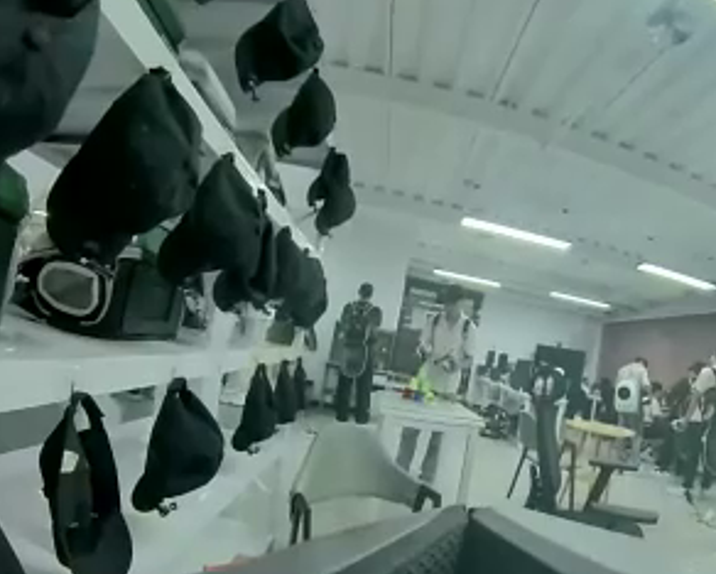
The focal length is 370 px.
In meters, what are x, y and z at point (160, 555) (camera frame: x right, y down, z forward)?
(-0.412, 0.495, 0.603)

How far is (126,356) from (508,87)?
2.497m

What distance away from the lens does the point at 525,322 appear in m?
4.065

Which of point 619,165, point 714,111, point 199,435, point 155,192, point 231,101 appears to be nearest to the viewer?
point 155,192

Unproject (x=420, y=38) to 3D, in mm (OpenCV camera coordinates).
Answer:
(298, -1486, 2003)

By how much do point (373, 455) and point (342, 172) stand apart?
3.525 feet

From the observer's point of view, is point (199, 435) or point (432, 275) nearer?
point (199, 435)

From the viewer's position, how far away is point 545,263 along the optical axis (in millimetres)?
3921

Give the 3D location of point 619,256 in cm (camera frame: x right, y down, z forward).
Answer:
(300.7, -43.6, 363.5)

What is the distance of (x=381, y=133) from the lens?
3.123m

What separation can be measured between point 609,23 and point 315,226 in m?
1.770

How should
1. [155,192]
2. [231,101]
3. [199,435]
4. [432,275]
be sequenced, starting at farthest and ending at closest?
1. [432,275]
2. [231,101]
3. [199,435]
4. [155,192]

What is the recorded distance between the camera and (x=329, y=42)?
7.355 ft

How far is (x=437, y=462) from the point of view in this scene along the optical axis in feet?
8.195

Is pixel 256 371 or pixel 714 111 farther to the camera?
pixel 714 111

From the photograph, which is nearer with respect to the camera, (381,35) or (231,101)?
(231,101)

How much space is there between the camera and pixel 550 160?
270.9 cm

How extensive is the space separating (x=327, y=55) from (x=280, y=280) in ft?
6.619

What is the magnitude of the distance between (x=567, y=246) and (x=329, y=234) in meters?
2.818

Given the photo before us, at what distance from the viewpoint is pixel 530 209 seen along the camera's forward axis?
3631 millimetres

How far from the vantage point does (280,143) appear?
3.215ft

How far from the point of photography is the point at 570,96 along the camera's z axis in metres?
2.005

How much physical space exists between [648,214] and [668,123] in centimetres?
136.3
